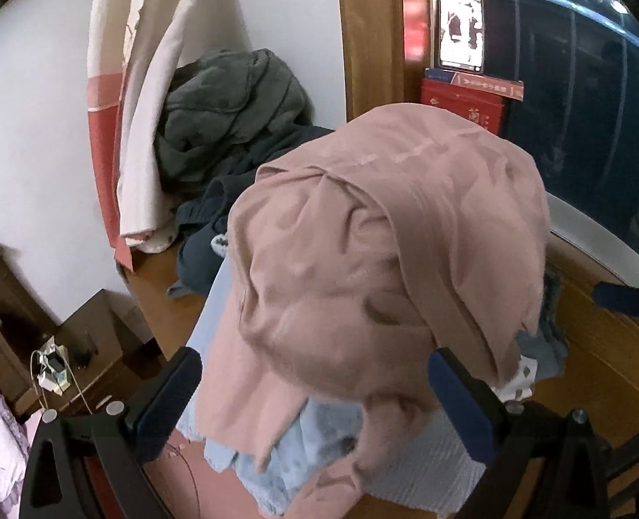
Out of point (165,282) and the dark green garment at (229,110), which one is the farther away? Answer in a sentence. I think point (165,282).
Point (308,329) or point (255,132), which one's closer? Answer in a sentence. The closer one is point (308,329).
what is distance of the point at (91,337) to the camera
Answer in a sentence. That's 0.650m.
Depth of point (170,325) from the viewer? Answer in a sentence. The camera is 0.367m from point (170,325).
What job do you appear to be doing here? I appear to be handling a pile of clothes, perhaps picking up the pink garment.
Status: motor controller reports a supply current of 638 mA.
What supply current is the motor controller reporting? The motor controller is reporting a supply current of 638 mA.
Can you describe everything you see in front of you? A large pink garment is bunched up in the middle, with light blue and grey fabrics beneath it and dark garments piled behind. Dark gripper parts reach in from the lower left and lower right. There is also a red box near a dark, glossy panel at the upper right, and a white wall at the upper left.
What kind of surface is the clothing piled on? The clothing is piled on a brown wooden surface.
